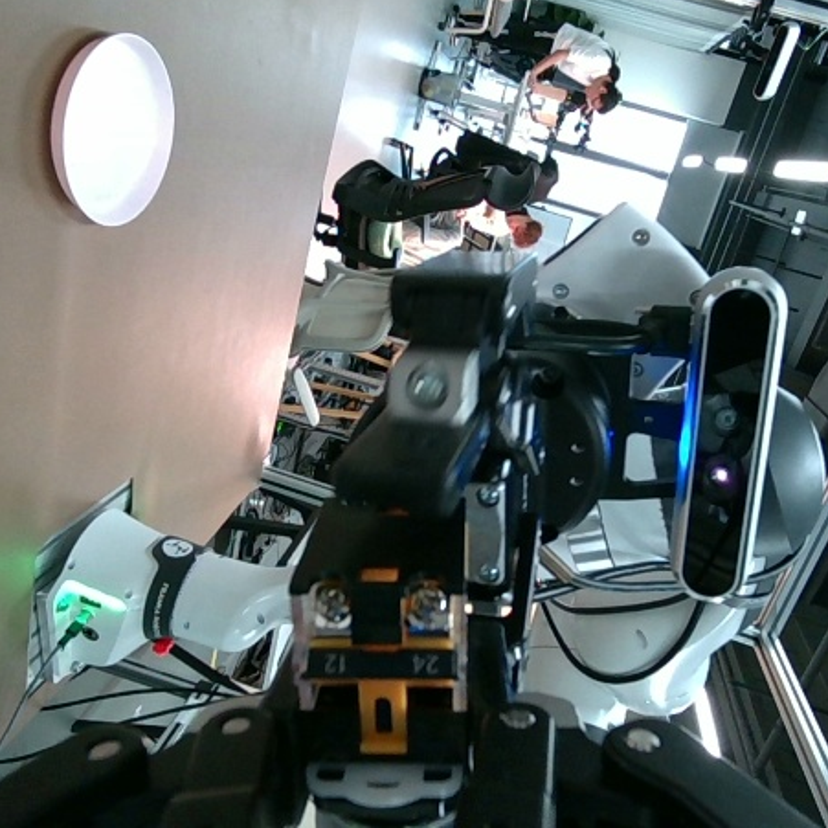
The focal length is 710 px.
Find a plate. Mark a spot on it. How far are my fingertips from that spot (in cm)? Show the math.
Where the fingertips would meet: pixel (399, 664), depth ~ 16.4 cm
Plate: pixel (114, 98), depth ~ 69.5 cm
Forward = object depth - fingertip depth = 69.5 - 16.4 = 53.1 cm
Right of the fingertips ~ -31.4 cm
Down from the fingertips ~ -35.5 cm
Total distance = sqrt(forward**2 + right**2 + down**2) = sqrt(53.1**2 + (-31.4)**2 + (-35.5)**2) = 71.2 cm
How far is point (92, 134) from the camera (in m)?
0.677
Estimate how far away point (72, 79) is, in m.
0.631
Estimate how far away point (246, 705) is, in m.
0.124
